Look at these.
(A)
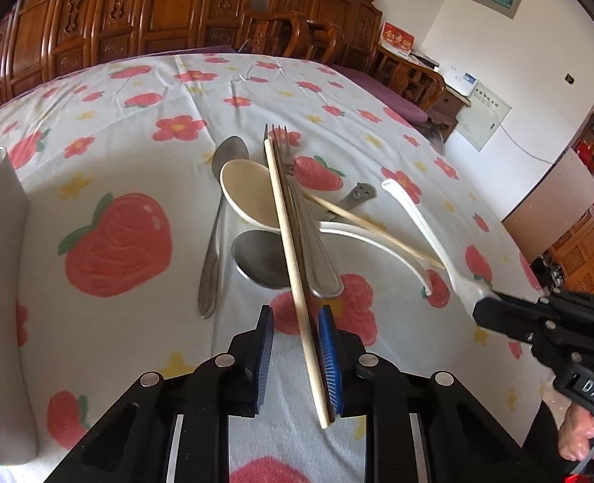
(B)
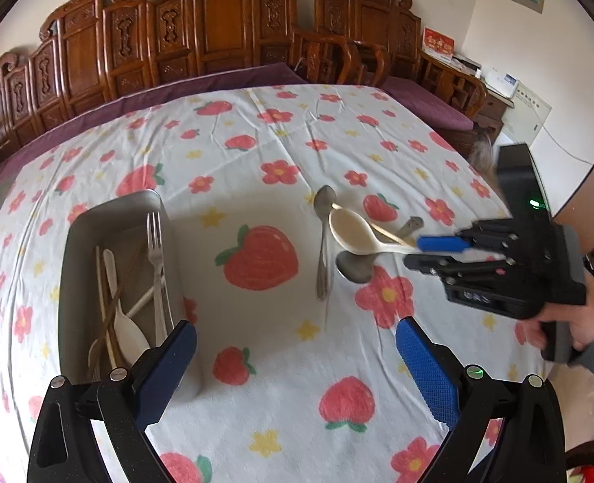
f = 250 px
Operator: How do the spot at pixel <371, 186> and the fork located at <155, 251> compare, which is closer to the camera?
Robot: fork located at <155, 251>
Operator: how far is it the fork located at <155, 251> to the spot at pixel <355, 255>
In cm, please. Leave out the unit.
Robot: 21
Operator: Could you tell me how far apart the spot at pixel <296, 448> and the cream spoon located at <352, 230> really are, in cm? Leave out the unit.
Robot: 22
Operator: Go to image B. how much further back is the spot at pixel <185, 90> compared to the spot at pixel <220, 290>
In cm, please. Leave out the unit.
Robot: 55
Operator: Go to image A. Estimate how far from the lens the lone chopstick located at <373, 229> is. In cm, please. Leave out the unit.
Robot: 19
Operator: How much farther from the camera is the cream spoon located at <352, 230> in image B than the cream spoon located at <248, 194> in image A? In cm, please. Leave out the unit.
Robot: 12
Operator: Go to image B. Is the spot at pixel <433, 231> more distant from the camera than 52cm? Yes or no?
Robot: No
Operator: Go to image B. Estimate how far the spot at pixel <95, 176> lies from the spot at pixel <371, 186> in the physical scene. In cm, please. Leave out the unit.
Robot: 45
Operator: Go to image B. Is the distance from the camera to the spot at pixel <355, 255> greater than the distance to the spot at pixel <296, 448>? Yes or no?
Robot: Yes
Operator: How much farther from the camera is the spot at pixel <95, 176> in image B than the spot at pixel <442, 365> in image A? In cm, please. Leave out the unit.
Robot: 18
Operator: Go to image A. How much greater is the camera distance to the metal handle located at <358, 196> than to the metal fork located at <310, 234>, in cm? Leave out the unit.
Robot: 7
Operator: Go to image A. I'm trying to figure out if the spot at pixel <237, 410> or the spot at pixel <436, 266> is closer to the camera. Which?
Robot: spot at pixel <237, 410>
